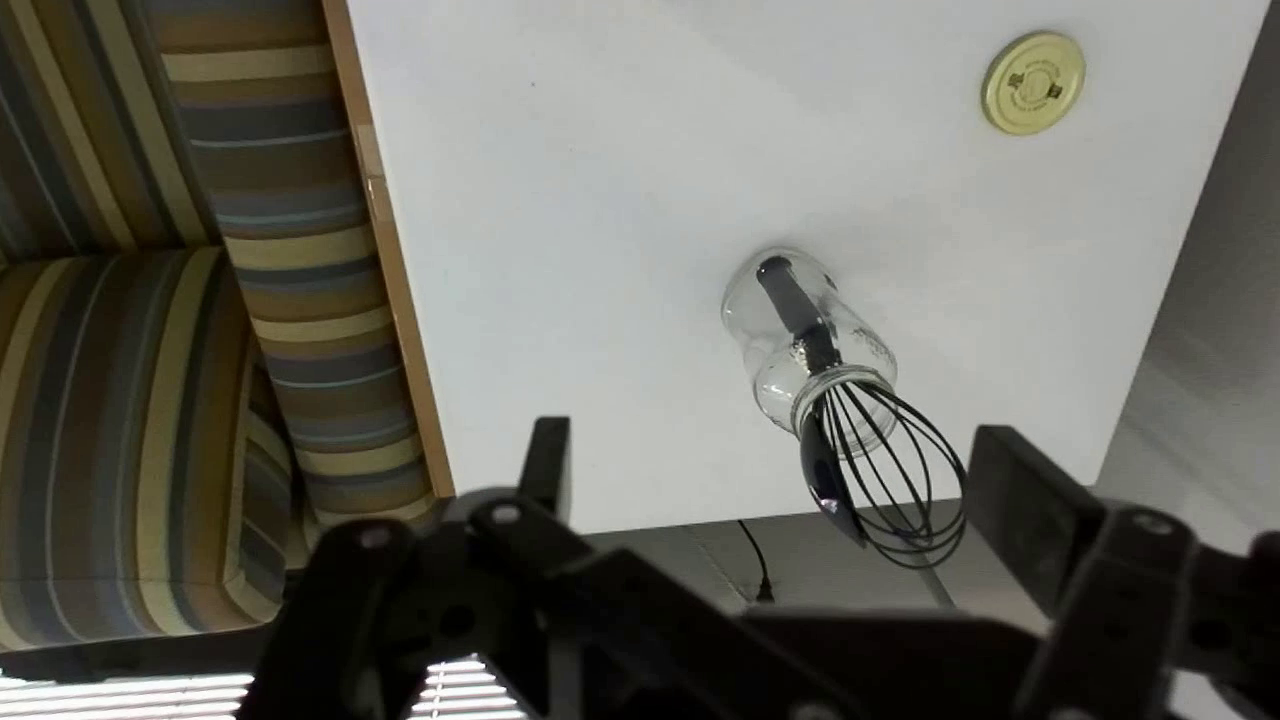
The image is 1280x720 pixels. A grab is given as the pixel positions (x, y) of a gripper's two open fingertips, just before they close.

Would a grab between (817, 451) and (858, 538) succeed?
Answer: Yes

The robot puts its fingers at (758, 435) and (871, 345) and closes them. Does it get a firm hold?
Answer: No

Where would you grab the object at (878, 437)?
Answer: [[811, 506], [930, 414]]

